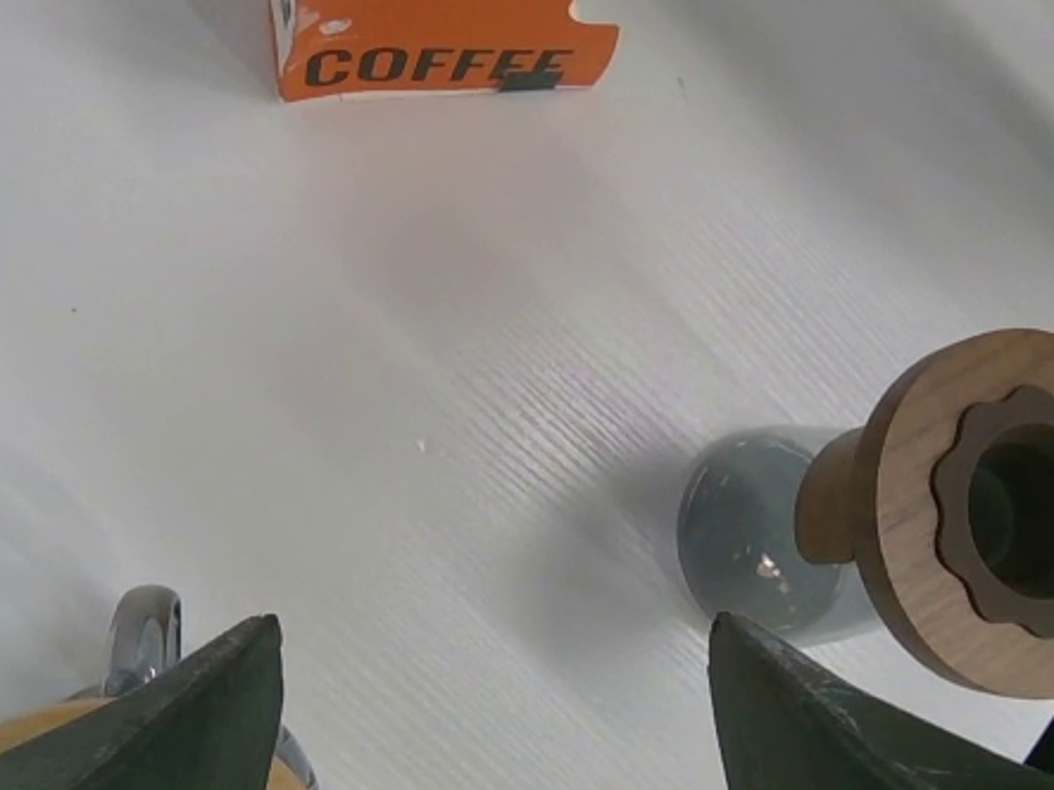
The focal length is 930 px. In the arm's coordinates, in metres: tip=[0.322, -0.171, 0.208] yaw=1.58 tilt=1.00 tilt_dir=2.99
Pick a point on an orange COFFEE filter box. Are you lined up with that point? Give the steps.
Orange COFFEE filter box: at (372, 17)
Where the gripper would land if lowered vertically: (373, 626)
Offset right in the image ≈ -0.007 m
Offset up in the image ≈ 0.195 m
Image right, in the arm's axes = (cos(yaw), sin(yaw)) = (cos(1.58), sin(1.58)) = (-0.009, 1.000)
Image up, in the arm's axes = (-sin(yaw), cos(yaw)) = (-1.000, -0.009)
Move = offset right × image right + offset up × image up = -0.007 × (-0.009, 1.000) + 0.195 × (-1.000, -0.009) = (-0.195, -0.009) m
Goal = tip + move = (0.322, -0.171) + (-0.195, -0.009) = (0.127, -0.180) m
Distance to move = √((-0.195)² + (-0.009)²) = 0.195 m
Lined up (within 0.02 m)? 0.195 ≥ 0.02, so no
